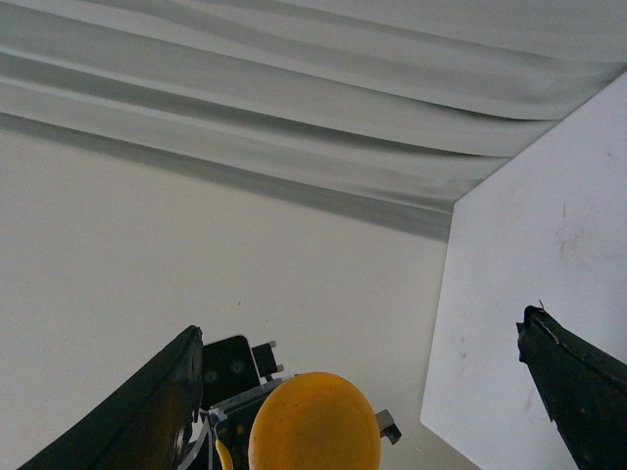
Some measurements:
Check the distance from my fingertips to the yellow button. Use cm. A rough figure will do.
3
